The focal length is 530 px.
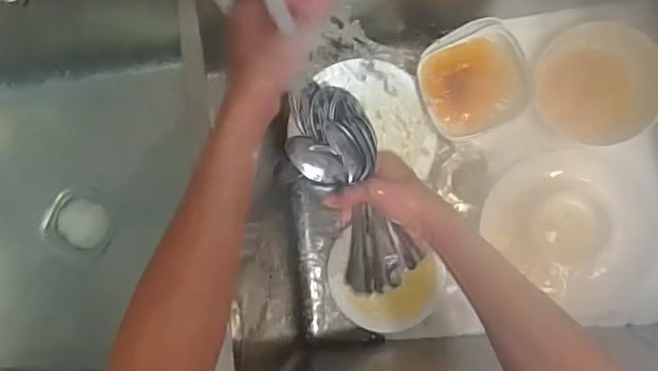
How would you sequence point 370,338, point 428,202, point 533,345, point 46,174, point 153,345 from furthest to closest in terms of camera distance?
1. point 370,338
2. point 46,174
3. point 428,202
4. point 533,345
5. point 153,345

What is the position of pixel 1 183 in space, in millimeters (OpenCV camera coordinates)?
(-466, -2, 765)

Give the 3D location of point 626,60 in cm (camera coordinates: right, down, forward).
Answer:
(44.7, -18.8, 79.9)

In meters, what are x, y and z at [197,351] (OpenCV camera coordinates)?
(-0.095, 0.120, 0.385)

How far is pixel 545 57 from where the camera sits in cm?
82.7

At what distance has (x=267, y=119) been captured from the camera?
42.9 centimetres

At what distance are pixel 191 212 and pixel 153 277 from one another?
2.10 inches

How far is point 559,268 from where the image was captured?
2.782ft

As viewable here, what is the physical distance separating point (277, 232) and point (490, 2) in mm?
526

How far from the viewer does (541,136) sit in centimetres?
85.1

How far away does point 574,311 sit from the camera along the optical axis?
0.839 metres

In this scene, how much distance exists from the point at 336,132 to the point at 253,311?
471 millimetres

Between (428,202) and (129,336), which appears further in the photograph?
(428,202)

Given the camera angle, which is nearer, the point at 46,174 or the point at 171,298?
the point at 171,298

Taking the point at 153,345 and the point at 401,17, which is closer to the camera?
the point at 153,345

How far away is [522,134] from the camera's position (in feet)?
2.823

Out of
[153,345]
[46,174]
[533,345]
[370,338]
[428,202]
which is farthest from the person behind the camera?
[370,338]

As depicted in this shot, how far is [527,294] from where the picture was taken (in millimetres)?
444

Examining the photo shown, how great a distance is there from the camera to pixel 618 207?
2.711ft

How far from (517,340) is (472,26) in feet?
1.749

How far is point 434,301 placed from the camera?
88.4 centimetres

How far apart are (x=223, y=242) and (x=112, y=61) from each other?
19.52 inches

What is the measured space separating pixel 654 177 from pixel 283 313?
63.1cm
